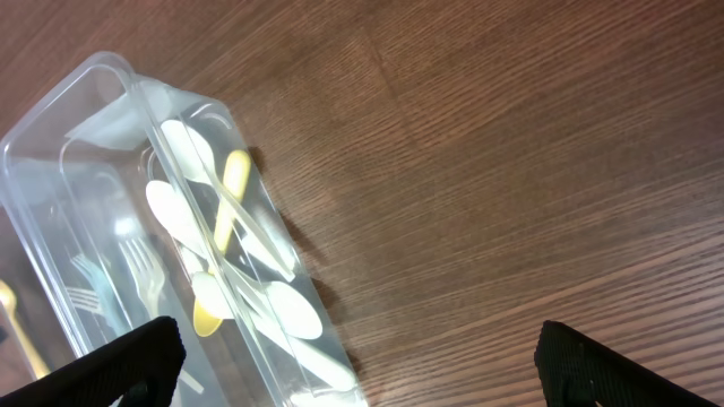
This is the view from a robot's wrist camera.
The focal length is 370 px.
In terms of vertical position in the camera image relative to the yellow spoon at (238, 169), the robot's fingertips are further down.
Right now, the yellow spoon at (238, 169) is 22.1 centimetres from the gripper tips.
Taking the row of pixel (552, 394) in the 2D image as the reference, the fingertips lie above it.
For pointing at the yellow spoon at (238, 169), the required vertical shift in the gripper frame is down.
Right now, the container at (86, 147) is 30.5 centimetres from the gripper tips.
